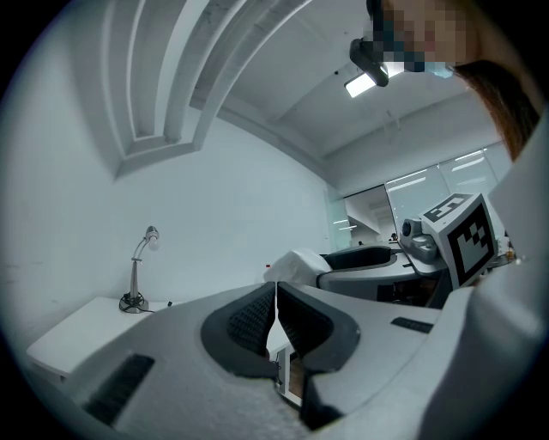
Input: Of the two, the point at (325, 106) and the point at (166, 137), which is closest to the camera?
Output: point at (166, 137)
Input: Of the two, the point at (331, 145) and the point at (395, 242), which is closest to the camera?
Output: point at (395, 242)
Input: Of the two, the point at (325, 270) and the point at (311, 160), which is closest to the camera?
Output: point at (325, 270)
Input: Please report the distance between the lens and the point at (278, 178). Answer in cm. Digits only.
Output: 142
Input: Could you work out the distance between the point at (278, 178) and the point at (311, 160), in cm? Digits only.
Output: 143
